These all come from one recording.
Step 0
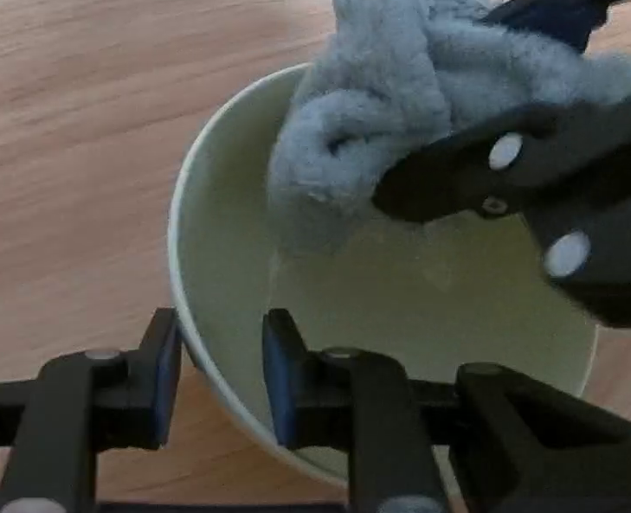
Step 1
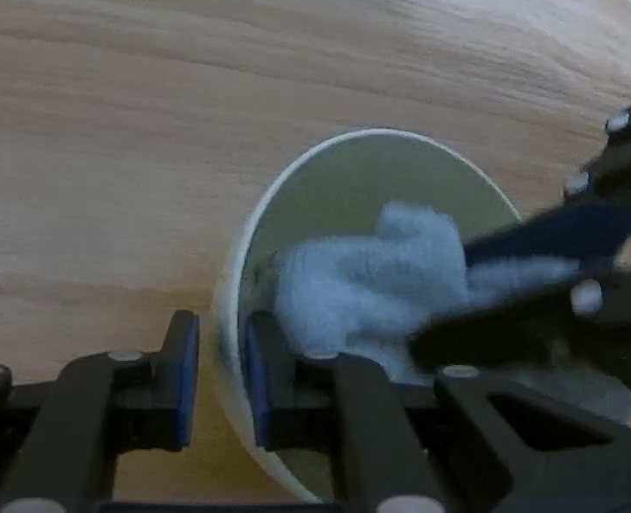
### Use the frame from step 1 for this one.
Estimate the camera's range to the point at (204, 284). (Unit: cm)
23.1

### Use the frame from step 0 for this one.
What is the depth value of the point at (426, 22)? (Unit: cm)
13.3

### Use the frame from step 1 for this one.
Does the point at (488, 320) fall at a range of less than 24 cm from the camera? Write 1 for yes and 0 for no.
1

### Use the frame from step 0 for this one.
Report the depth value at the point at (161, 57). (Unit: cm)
25.1

